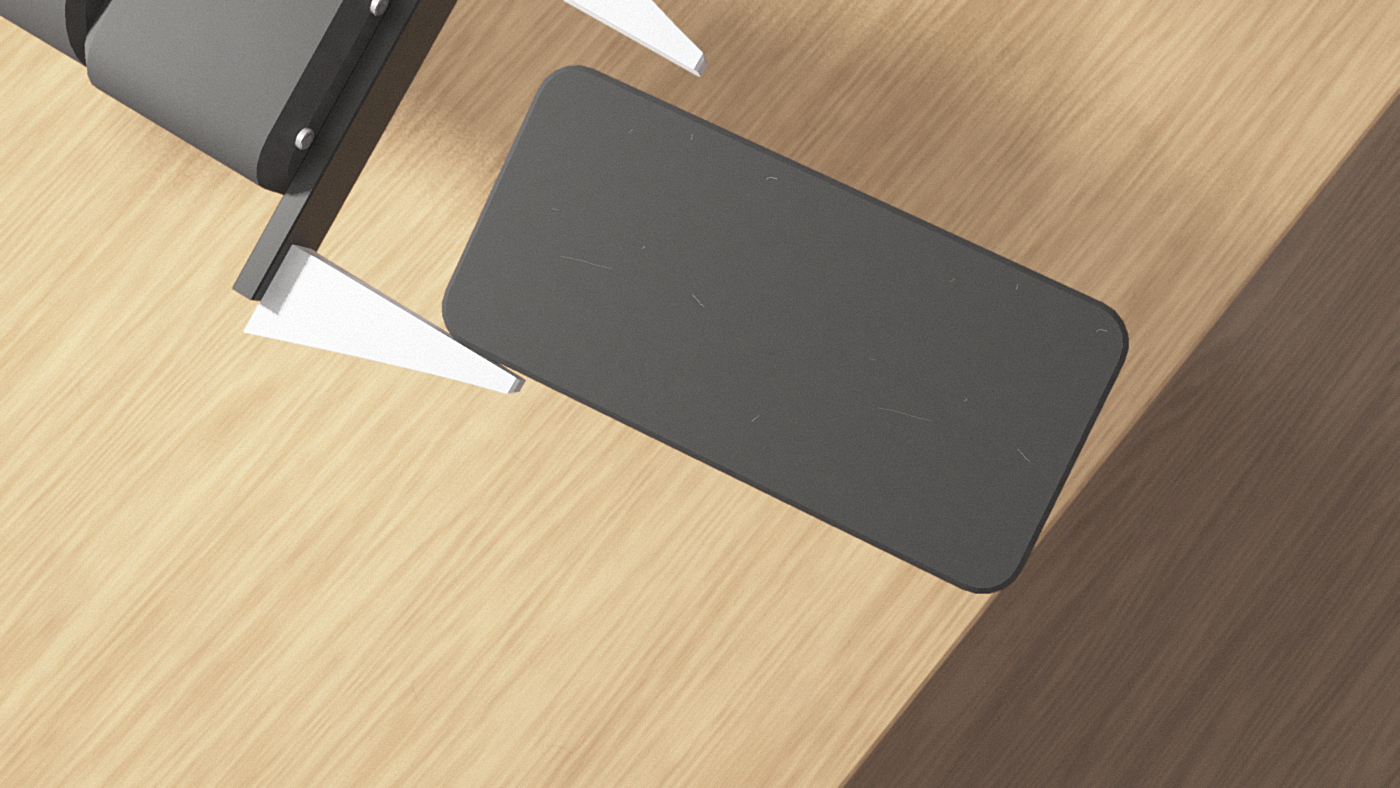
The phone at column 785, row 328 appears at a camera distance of 332 millimeters.
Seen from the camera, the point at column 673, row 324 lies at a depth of 335 millimeters.
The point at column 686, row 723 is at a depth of 630 millimeters.
